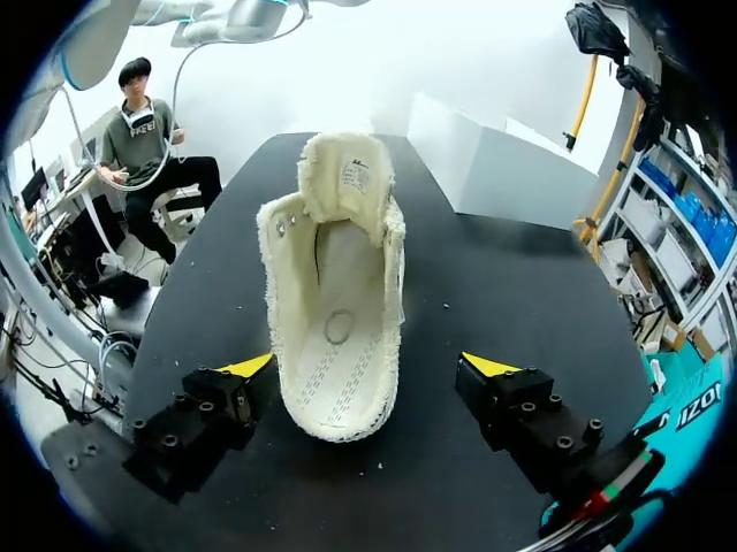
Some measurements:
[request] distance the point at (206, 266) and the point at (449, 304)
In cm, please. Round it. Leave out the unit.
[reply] 26
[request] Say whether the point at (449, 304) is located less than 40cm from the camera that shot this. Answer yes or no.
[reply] Yes.
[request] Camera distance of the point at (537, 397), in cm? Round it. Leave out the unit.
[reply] 6
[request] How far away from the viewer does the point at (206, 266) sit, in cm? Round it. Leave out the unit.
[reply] 23
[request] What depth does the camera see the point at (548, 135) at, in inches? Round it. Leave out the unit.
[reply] 46
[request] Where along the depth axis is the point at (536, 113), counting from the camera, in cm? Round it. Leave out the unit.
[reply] 108
